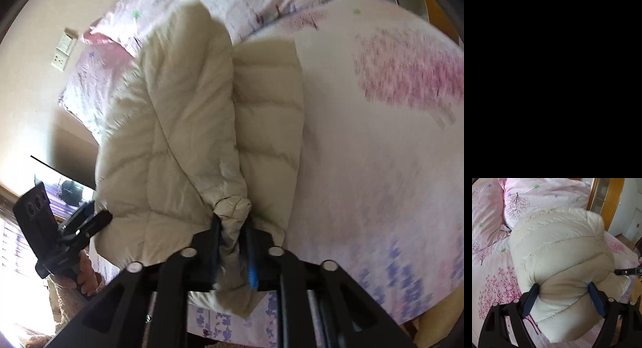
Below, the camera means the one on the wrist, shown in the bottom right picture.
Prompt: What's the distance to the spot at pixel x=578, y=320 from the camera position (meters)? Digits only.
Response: 0.078

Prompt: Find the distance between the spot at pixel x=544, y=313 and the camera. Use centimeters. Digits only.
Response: 9.3

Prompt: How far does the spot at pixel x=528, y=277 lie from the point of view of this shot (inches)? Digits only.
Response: 4.6

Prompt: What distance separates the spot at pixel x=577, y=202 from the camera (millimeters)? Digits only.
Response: 391

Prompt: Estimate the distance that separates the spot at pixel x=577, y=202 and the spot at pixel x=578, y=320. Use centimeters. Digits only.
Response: 55.7

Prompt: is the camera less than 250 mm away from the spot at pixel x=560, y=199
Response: no

